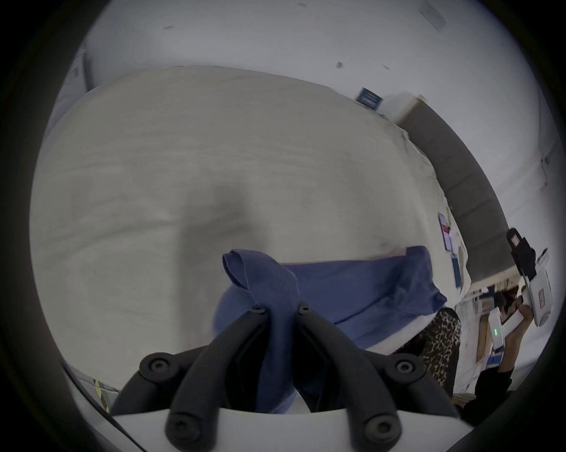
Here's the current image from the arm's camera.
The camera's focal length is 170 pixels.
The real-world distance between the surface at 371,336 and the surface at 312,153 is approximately 40.5 cm.
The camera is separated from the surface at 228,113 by 34.9 cm.
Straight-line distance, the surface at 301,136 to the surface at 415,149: 79.8 cm.
